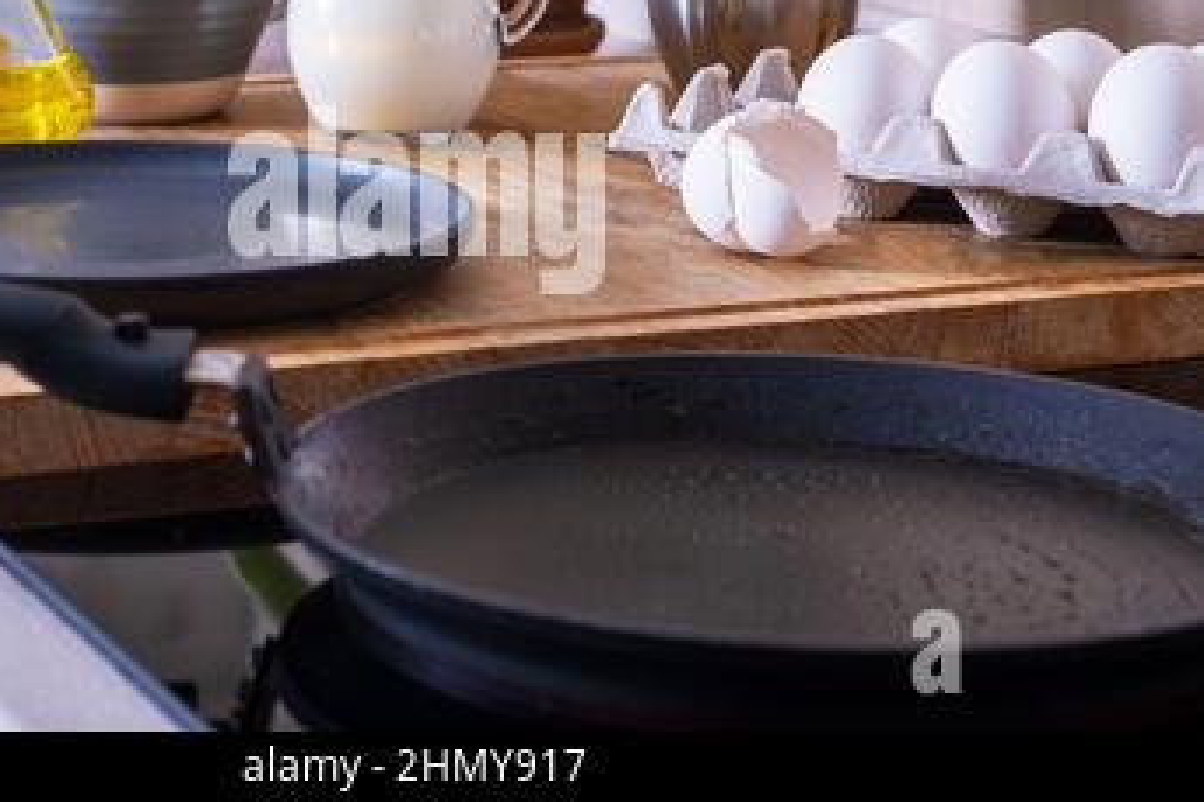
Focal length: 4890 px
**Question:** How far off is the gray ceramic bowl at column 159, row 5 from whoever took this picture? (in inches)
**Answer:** approximately 81.8 in

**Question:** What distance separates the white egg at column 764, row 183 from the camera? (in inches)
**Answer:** approximately 70.8 in

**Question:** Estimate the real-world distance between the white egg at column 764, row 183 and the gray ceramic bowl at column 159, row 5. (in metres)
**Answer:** approximately 0.375 m

